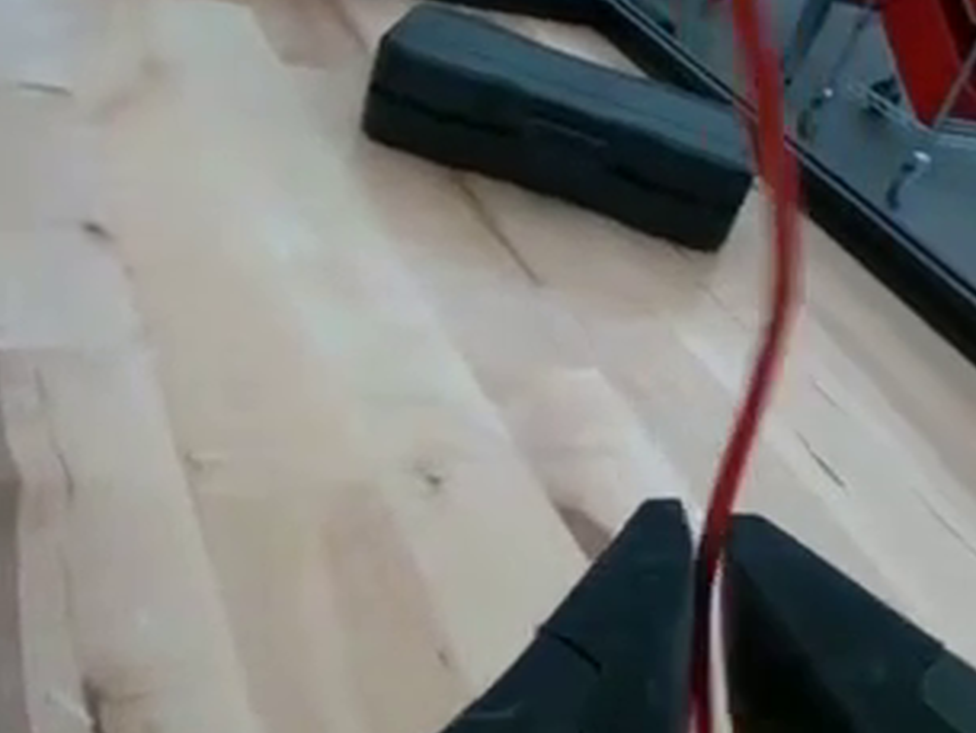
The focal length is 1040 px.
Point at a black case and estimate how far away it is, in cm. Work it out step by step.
Position in the image: (488, 100)
Edge pixels: (375, 61), (747, 187)
Size in the image = sqrt((747 - 375)^2 + (187 - 61)^2) = 393 px
Actual size ≈ 15.5 cm
Depth = focal length * actual size / size in the image = 1040 * 15.5 / 393 = 41.0 cm
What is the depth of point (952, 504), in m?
0.336
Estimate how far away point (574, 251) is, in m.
0.395
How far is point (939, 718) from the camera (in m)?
0.064
